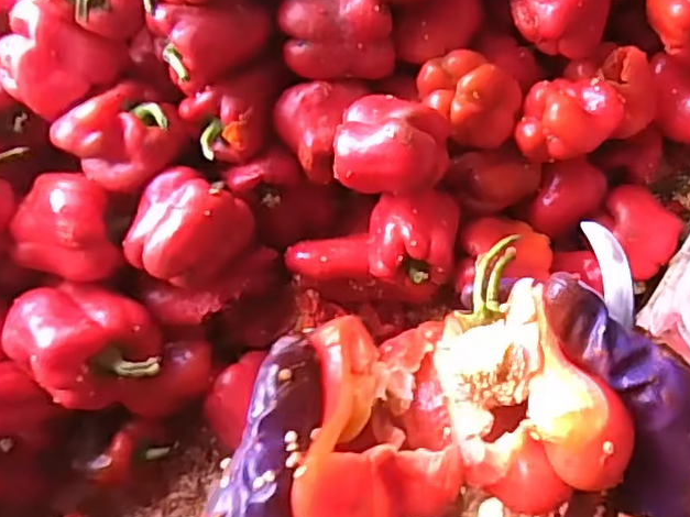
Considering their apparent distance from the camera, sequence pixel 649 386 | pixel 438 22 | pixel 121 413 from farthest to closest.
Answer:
pixel 121 413, pixel 438 22, pixel 649 386

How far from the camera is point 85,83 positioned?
0.666 meters

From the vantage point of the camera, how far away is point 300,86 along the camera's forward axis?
25.63 inches

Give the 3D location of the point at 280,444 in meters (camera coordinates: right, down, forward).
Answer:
(-0.023, 0.074, 0.289)

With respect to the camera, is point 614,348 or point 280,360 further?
point 280,360

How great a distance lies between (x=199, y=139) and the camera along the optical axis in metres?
0.668

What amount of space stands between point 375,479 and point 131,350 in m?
0.452

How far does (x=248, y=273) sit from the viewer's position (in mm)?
696

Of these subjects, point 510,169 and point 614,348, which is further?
point 510,169

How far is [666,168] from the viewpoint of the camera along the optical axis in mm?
737

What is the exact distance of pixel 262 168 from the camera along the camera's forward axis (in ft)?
2.211

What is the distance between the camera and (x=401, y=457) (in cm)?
29.2

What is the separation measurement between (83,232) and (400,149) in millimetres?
291

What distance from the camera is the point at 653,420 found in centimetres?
26.6

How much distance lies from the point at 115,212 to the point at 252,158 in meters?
0.131

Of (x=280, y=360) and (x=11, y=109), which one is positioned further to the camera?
(x=11, y=109)

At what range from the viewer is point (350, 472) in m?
0.276

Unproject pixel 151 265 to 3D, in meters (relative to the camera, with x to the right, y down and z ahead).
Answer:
(-0.165, 0.003, 0.650)

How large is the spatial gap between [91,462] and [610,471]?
605 mm

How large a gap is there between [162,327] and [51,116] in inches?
8.68

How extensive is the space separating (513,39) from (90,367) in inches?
20.18

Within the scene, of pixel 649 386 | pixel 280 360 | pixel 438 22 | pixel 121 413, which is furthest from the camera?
pixel 121 413

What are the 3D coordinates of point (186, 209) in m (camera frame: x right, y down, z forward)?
(-0.136, -0.047, 0.645)
